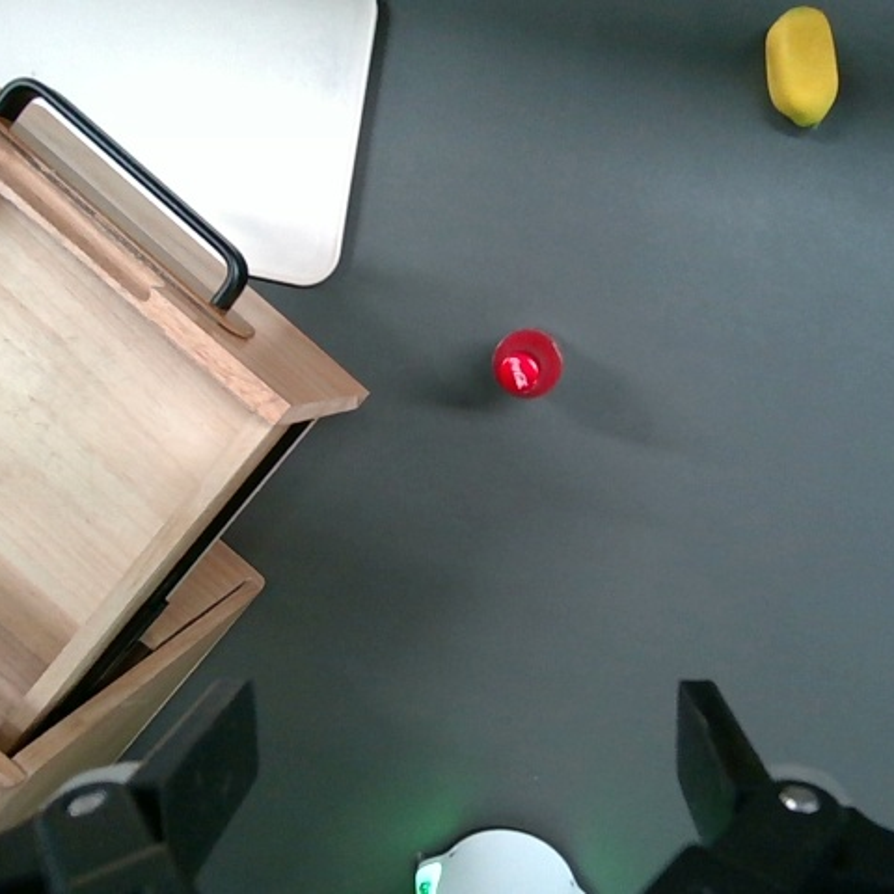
Compute the distance along the gripper's forward axis from the finger tips to the black handle at (21, 92). Give it in millimetres. Just the number. 254
How far do the fingertips need to slide left or right to match up with the black handle at (21, 92) (millimetres)? 250 to the left
